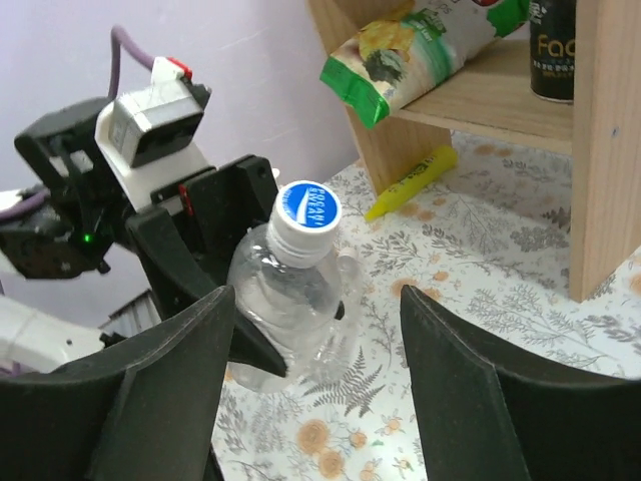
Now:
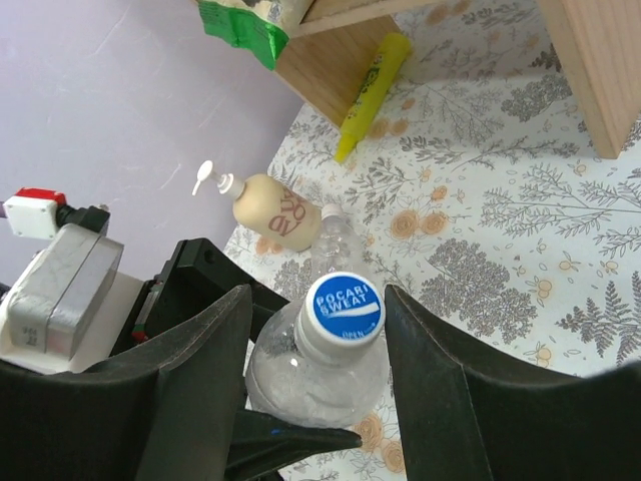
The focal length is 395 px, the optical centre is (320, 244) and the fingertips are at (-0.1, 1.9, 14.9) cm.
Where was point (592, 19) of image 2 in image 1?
[599, 200]
